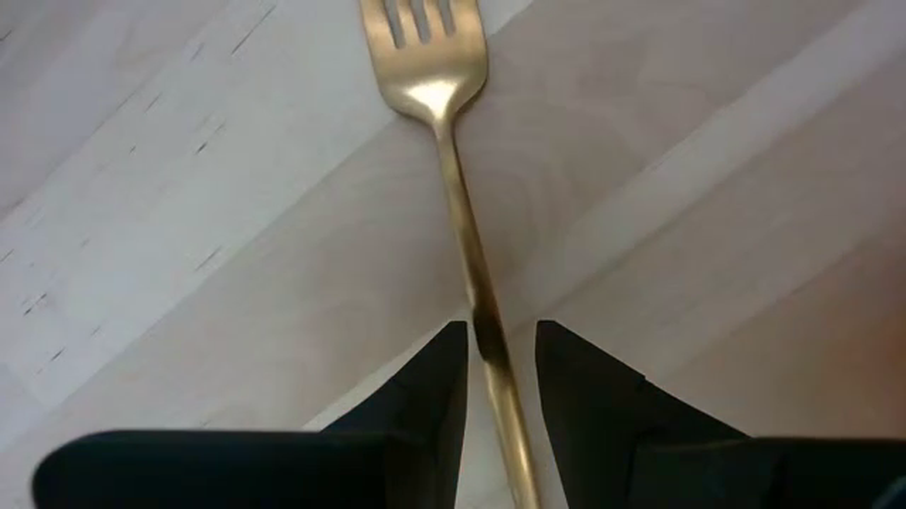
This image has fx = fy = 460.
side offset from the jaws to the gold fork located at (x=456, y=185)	Left 1.0 centimetres.
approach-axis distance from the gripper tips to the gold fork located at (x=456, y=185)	1.2 centimetres.
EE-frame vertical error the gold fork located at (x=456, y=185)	Up 3.4 centimetres.
